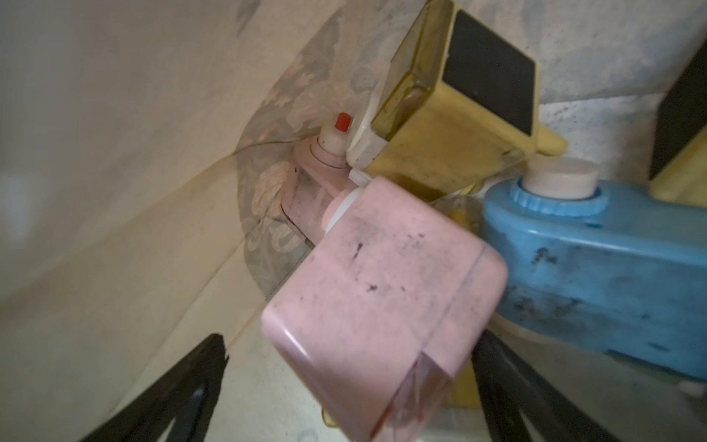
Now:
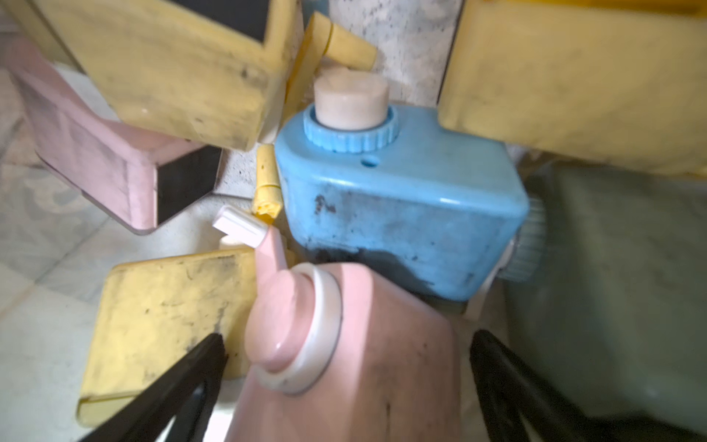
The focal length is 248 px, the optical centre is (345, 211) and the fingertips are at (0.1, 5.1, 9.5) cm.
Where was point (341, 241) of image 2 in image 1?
[554, 291]
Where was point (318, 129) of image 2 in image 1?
[536, 197]
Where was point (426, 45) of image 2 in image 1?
[612, 133]
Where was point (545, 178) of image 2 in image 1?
out of view
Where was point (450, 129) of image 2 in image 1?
[667, 200]
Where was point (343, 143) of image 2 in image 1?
[563, 208]
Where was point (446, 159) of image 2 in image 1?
[674, 224]
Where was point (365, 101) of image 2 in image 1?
[585, 178]
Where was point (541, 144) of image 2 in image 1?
out of view
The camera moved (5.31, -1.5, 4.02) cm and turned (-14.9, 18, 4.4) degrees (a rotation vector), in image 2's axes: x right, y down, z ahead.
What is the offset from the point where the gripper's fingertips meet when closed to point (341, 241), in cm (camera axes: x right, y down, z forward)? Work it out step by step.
In image 1: (554, 291)
Lens distortion: small
Without the rotation = (554, 291) rotated by (14.9, -18, -4.4) degrees = (443, 206)
Parallax in x = 443 - 341 = 102 px
Pixels from centre = 443 - 345 = 98 px
Depth = (focal length × move right - pixels from centre × move ahead) / parallax = (248 × 5.31 - 98 × 4.02) / 102 = (1316.88 - 393.96) / 102 = 922.92 / 102 = 9.0 cm
Right of the camera = (x - centre x) × depth / focal length = (341 - 345) × 9.0 / 248 = -0.1 cm
Down from the camera = (y - centre y) × depth / focal length = (241 - 211) × 9.0 / 248 = 1.1 cm
From the fingertips = (right, down, depth) - fingertips = (-0.1, 1.1, 9.0) - (0.1, 5.1, 9.5) = (-0.2, -4.0, -0.5) cm
Between the fingers? no
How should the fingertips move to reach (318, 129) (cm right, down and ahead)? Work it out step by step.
In image 1: (536, 197)
Lens distortion: small
Without the rotation = (536, 197) rotated by (14.9, -18, -4.4) degrees = (436, 127)
Parallax in x = 436 - 318 = 118 px
Pixels from centre = 436 - 345 = 91 px
Depth = (focal length × move right - pixels from centre × move ahead) / parallax = (248 × 5.31 - 91 × 4.02) / 118 = (1316.88 - 365.82) / 118 = 951.06 / 118 = 8.1 cm
Right of the camera ≈ -0.9 cm
Down from the camera ≈ -2.5 cm
From the fingertips = (right, down, depth) - fingertips = (-0.9, -2.5, 8.1) - (0.1, 5.1, 9.5) = (-1.0, -7.6, -1.4) cm
Between the fingers? no
